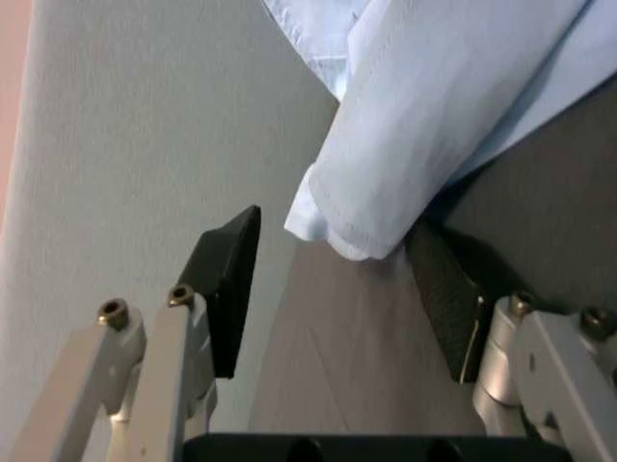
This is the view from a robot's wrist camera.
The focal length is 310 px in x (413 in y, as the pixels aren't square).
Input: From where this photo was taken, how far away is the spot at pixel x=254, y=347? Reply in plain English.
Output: The spot at pixel x=254, y=347 is at a depth of 18 inches.
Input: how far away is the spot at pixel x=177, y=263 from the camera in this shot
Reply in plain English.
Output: Seen from the camera, the spot at pixel x=177, y=263 lies at a depth of 16 inches.
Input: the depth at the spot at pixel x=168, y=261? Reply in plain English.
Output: Seen from the camera, the spot at pixel x=168, y=261 lies at a depth of 16 inches.
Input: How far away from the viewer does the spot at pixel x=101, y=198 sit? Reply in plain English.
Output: Measured from the camera, the spot at pixel x=101, y=198 is 15 inches away.
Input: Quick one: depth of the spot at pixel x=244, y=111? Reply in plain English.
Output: Looking through the camera, the spot at pixel x=244, y=111 is about 16 inches away.
